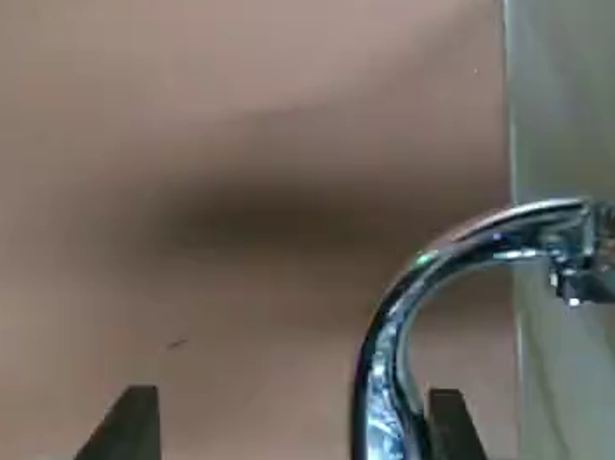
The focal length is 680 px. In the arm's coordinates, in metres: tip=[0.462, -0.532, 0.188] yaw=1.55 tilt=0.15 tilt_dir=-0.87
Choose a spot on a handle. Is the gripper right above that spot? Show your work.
Handle: pixel (386, 417)
Going straight down, the gripper lands at: (360, 215)
Gap right in the image ≈ 0.023 m
Gap up in the image ≈ 0.012 m, ignoring height (the point only appears below the landing spot because of the viewpoint)
Image right, in the arm's axes = (cos(yaw), sin(yaw)) = (cos(1.55), sin(1.55)) = (0.021, 1.000)
Image up, in the arm's axes = (-sin(yaw), cos(yaw)) = (-1.000, 0.021)
Move = gap right × image right + gap up × image up = 0.023 × (0.021, 1.000) + 0.012 × (-1.000, 0.021) = (-0.012, 0.023) m
New position = tip + move = (0.462, -0.532) + (-0.012, 0.023) = (0.450, -0.509) m
Distance to move = √((-0.012)² + 0.023²) = 0.026 m
Lined up (within 0.02 m)? 0.026 ≥ 0.02, so no
